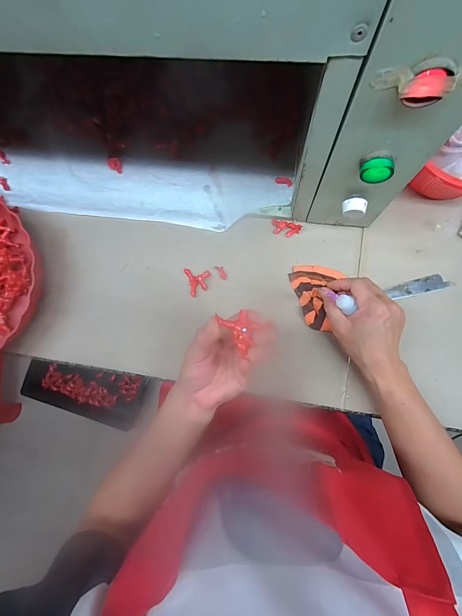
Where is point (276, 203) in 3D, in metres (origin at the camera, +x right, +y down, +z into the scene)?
(0.062, -0.145, 0.391)

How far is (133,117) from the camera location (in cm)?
40.1

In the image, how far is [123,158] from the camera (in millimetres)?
410

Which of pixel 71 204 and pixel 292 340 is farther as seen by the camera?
pixel 71 204

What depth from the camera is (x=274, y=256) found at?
399mm

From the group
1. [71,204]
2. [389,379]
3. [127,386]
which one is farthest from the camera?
[127,386]

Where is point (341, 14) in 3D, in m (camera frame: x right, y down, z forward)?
(0.059, -0.159, 0.153)

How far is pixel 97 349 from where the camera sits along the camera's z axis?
0.405 meters

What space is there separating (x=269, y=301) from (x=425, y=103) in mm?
254

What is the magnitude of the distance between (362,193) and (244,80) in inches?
9.05

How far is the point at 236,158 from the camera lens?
0.401 metres

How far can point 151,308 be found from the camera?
0.411 meters

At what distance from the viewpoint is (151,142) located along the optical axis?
40.5 centimetres

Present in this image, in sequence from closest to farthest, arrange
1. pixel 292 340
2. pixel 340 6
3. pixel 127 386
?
1. pixel 340 6
2. pixel 292 340
3. pixel 127 386

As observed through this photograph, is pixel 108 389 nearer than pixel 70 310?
No

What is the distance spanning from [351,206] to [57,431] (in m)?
1.870

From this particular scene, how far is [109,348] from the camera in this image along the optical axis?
406mm

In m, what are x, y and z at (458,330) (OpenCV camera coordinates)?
(0.302, 0.029, 0.374)

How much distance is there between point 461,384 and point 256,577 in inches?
14.03

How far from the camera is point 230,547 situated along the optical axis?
18.5cm

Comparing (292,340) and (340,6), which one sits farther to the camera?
(292,340)

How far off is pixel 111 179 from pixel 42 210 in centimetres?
11.9

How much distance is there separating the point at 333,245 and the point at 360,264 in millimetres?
45
